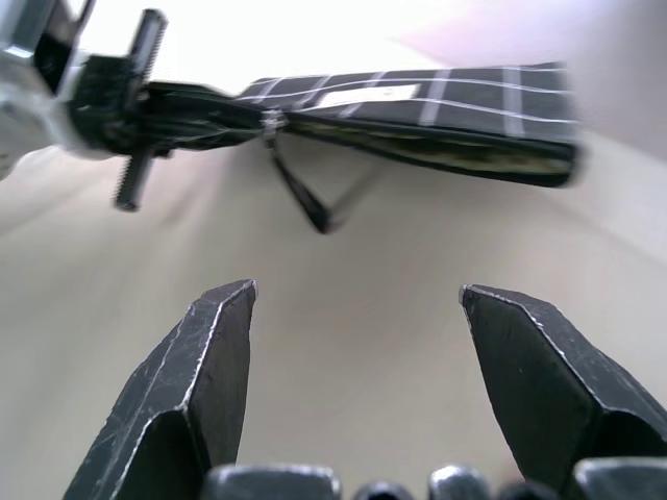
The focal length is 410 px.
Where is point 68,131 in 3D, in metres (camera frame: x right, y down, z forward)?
(-0.145, -0.066, 0.227)

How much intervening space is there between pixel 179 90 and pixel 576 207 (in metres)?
0.230

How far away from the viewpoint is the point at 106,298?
0.265 meters

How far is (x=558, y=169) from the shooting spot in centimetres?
18.9

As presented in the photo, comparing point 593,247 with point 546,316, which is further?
point 593,247

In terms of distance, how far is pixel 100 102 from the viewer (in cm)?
21.3

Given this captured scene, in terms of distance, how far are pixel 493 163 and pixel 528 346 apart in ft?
0.489

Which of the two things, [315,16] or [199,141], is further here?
[315,16]

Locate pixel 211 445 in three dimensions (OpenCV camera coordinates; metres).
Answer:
(-0.018, 0.030, 0.063)

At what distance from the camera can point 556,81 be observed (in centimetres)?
23.2

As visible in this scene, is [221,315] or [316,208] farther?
[316,208]

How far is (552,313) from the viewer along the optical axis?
7.5cm

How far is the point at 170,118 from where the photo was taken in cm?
23.2

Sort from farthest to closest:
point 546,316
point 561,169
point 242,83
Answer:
point 242,83 > point 561,169 > point 546,316

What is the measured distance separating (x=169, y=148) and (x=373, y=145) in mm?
127

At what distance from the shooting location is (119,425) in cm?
5.7

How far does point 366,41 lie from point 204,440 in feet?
1.130

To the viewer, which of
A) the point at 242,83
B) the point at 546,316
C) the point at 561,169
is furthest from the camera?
the point at 242,83

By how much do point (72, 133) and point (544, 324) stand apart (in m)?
0.251

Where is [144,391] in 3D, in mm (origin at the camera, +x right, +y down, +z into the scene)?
(-27, 21, 60)

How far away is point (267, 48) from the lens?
0.364 m

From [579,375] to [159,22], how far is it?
25.3 centimetres

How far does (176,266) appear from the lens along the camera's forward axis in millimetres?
265
